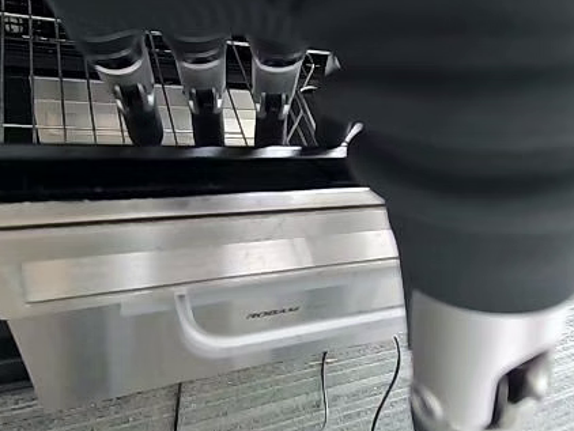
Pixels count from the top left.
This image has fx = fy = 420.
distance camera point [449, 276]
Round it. Somewhere near 3 in.
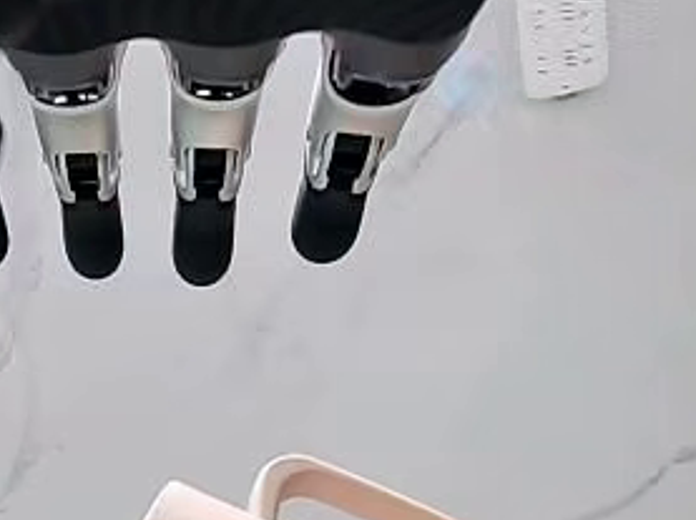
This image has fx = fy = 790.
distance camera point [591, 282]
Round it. Somewhere near 36 in.
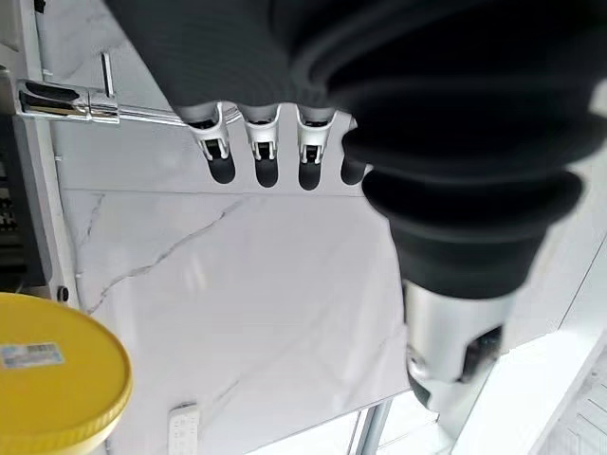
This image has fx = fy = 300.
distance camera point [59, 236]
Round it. Somewhere near 18 in.
